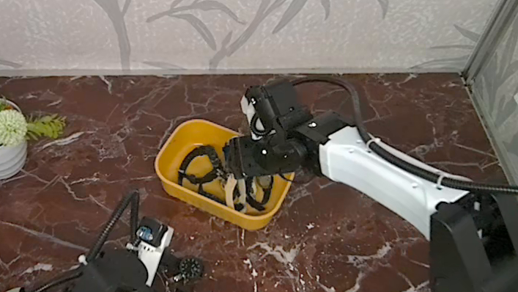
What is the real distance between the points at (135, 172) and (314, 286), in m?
0.40
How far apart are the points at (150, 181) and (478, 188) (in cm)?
63.1
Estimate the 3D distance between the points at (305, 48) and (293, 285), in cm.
55.2
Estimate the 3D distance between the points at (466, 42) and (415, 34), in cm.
12.1
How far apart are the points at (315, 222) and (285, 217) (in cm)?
5.5
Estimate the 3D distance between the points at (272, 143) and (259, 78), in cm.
45.8
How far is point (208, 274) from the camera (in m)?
0.93
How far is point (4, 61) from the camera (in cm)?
124.5
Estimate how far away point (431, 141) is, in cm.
111.3
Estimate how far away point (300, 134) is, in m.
0.69
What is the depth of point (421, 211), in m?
0.55
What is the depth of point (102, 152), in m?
1.09
